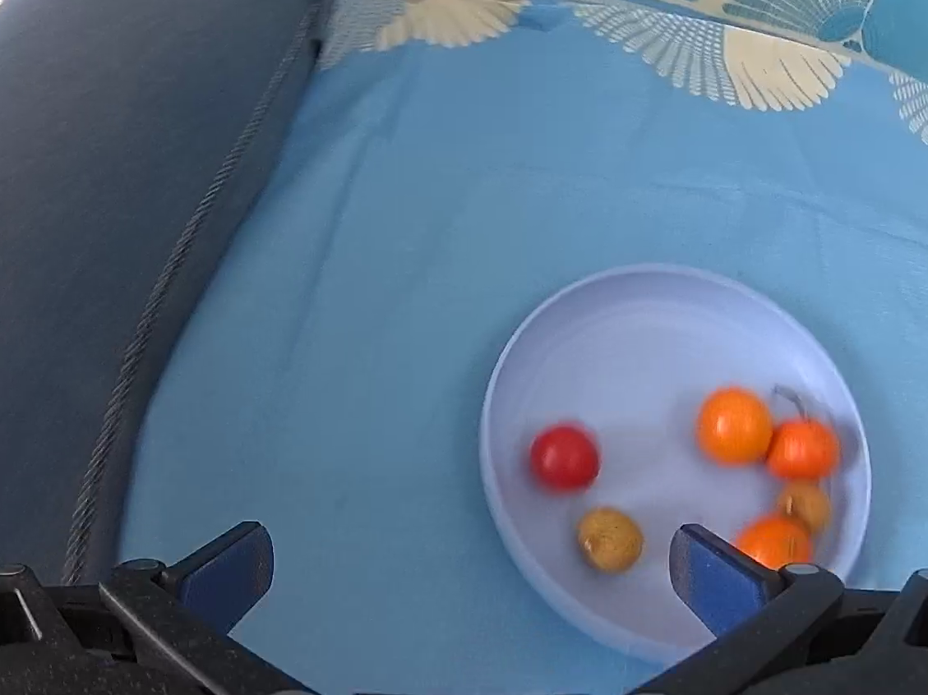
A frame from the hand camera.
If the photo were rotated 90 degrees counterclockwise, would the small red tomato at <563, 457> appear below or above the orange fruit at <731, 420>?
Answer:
Below.
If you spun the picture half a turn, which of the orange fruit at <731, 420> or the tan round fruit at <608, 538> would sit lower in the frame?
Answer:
The orange fruit.
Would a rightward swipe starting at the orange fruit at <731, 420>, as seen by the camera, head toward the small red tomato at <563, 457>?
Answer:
No.
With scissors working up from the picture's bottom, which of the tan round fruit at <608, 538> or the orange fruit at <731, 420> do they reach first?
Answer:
The tan round fruit.
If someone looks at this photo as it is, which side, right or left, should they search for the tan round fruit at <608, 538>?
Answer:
Right.
